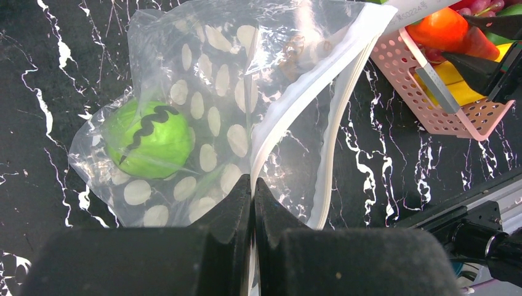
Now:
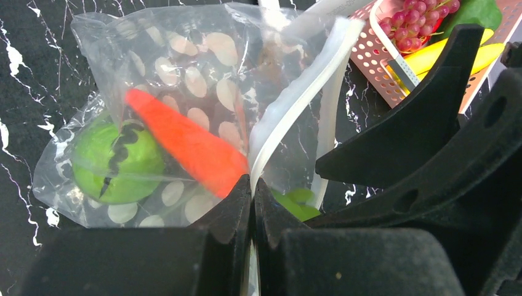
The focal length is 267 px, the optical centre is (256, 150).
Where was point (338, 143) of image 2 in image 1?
[360, 151]
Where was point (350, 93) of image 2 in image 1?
[375, 101]
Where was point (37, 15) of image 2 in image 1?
[87, 14]
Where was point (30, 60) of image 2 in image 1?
[77, 55]
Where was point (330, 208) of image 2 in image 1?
[349, 216]
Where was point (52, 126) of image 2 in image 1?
[91, 116]
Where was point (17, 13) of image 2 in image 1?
[70, 12]
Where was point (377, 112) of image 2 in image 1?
[401, 122]
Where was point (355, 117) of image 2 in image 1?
[379, 126]
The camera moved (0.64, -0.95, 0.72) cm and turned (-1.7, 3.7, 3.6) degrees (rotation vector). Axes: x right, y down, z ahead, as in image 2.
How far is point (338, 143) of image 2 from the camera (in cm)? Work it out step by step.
Same point in image 1: (360, 151)
Lens distortion: small
With the camera's turn undone = (360, 151) rotated by (1.7, -3.7, -3.6) degrees = (340, 137)
Parallax in y = 137 - 143 = -6 px, too small to triangulate
Depth ~ 40.4 cm
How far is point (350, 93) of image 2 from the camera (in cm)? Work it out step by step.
Same point in image 1: (375, 101)
Lens distortion: small
With the camera's turn undone = (375, 101) rotated by (1.7, -3.7, -3.6) degrees = (352, 87)
Parallax in y = 87 - 93 = -6 px, too small to triangulate
Depth ~ 40.7 cm
